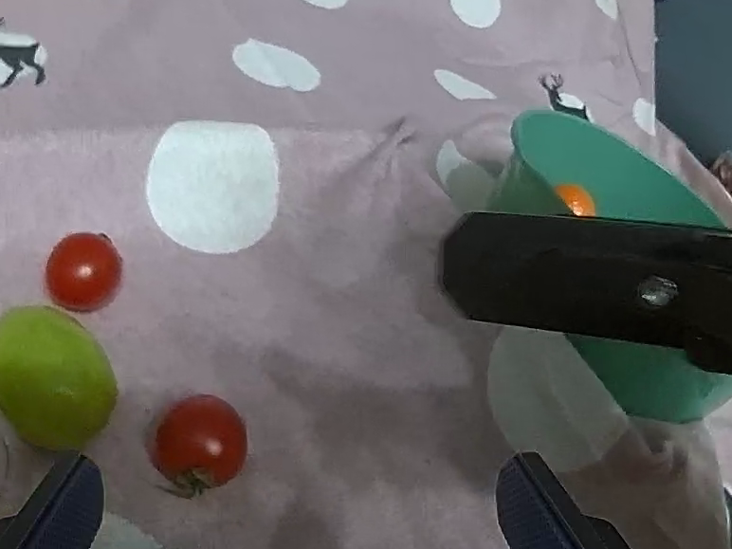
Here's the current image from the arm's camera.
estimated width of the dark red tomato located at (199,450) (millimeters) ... 29
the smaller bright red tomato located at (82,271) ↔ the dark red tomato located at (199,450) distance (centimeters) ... 8
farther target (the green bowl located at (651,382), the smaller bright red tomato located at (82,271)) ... green bowl
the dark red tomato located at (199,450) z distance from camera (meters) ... 0.16
